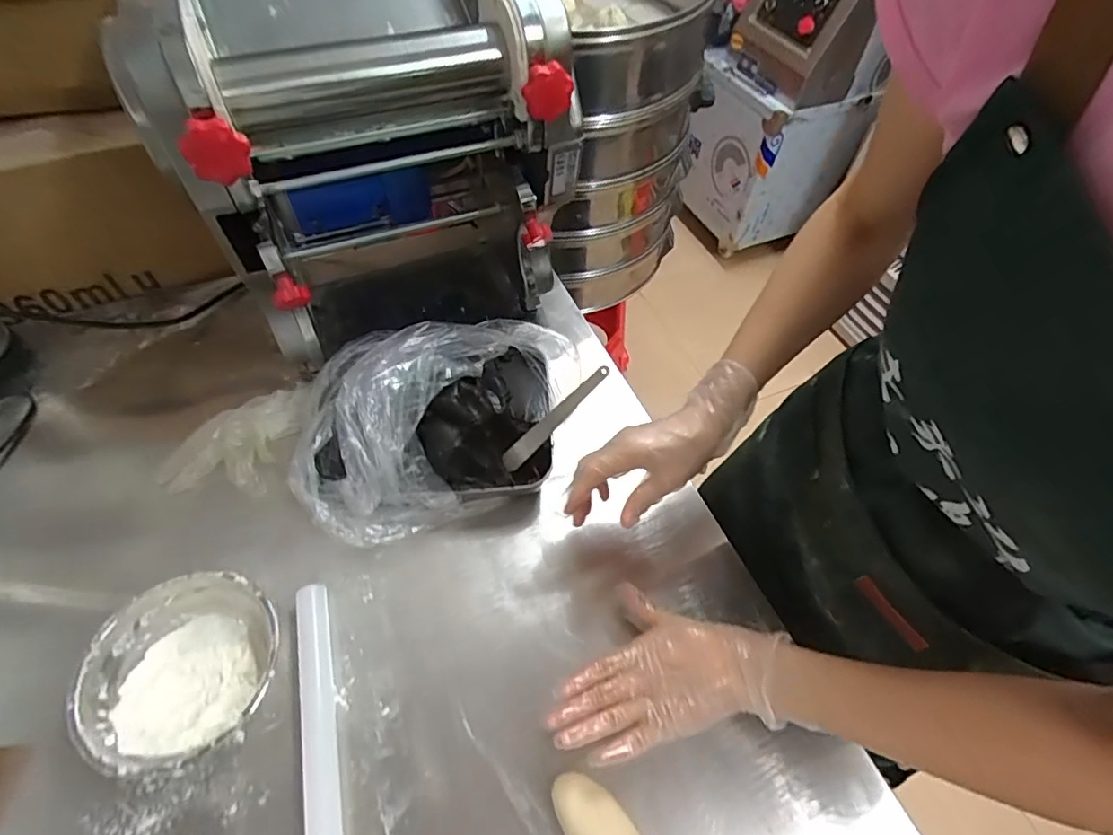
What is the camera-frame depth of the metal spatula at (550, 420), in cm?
57.8
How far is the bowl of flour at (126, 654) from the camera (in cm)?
45.9
